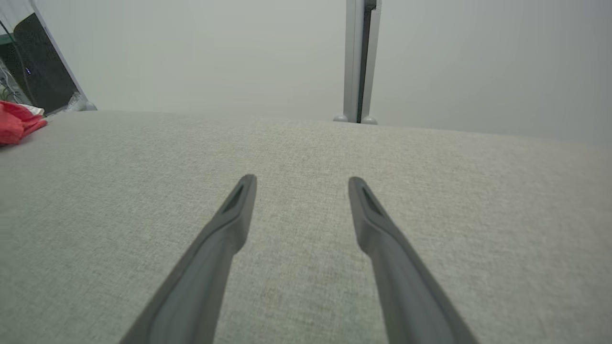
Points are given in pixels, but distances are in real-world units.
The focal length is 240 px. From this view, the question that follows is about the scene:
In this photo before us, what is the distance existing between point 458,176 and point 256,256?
176 mm

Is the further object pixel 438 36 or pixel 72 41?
pixel 72 41

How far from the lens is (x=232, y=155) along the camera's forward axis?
24.0 cm

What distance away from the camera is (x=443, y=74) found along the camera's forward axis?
0.472m

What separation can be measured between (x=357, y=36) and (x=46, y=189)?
1.793 ft

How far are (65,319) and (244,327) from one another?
0.100 m

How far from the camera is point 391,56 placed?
0.485 metres

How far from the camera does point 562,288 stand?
0.380 feet

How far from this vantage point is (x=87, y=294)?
5.04 inches

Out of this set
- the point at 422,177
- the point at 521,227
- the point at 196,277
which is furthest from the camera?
the point at 422,177

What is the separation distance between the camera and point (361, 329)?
10.8 centimetres

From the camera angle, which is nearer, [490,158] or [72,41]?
[490,158]

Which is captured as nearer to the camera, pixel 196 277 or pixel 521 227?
pixel 196 277

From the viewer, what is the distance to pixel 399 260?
2.66 inches

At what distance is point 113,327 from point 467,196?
23.9 centimetres

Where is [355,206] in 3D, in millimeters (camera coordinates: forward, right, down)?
(93, 20, 15)

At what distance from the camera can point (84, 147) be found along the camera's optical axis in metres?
0.282

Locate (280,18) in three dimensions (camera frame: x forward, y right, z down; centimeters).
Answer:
(50.6, -5.3, -33.1)

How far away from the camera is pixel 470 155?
22.6 cm

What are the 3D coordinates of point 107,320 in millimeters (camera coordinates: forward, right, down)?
(116, -104, 79)

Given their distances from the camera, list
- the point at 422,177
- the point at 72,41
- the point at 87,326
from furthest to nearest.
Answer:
the point at 72,41 → the point at 422,177 → the point at 87,326

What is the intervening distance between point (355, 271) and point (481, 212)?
105 millimetres

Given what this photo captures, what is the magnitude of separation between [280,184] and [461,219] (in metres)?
0.136
